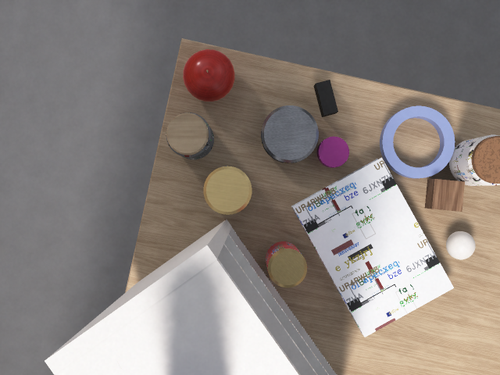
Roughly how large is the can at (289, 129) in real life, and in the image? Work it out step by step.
Physical size ≈ 8.4 cm
Endpoints: (289, 105), (289, 162)
Size in the image = 162 - 105 = 57 px
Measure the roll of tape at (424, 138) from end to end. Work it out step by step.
Physical size ≈ 11.0 cm
Endpoints: (383, 159), (450, 126)
Size in the image = √((450 - 383)² + (159 - 126)²) = 75 px
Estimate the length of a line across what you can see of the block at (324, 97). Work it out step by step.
Physical size ≈ 4.8 cm
Endpoints: (321, 82), (329, 114)
Size in the image = √((329 - 321)² + (114 - 82)²) = 33 px
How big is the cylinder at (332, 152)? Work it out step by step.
Physical size ≈ 4.6 cm
Endpoints: (317, 152), (348, 152)
Size in the image = 348 - 317 = 31 px
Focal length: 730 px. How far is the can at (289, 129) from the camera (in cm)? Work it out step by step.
Distance from the camera = focal length × physical size / size in the image = 730 × 8.4 / 57 = 107.6 cm
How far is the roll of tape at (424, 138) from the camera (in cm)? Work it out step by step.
Distance from the camera = focal length × physical size / size in the image = 730 × 11.0 / 75 = 107.1 cm
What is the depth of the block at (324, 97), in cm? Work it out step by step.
Distance from the camera = focal length × physical size / size in the image = 730 × 4.8 / 33 = 106.2 cm
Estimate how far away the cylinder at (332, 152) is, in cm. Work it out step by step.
Distance from the camera = focal length × physical size / size in the image = 730 × 4.6 / 31 = 108.3 cm
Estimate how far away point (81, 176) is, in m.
2.05
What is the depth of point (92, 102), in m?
2.05
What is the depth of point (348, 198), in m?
1.07
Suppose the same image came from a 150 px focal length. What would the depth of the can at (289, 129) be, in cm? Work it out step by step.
Distance from the camera = focal length × physical size / size in the image = 150 × 8.4 / 57 = 22.1 cm
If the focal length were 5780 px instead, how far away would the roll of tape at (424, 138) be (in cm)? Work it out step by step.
Distance from the camera = focal length × physical size / size in the image = 5780 × 11.0 / 75 = 847.7 cm
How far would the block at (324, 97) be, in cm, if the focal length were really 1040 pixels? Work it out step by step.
Distance from the camera = focal length × physical size / size in the image = 1040 × 4.8 / 33 = 151.3 cm
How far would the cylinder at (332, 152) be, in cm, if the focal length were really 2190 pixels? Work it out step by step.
Distance from the camera = focal length × physical size / size in the image = 2190 × 4.6 / 31 = 325.0 cm
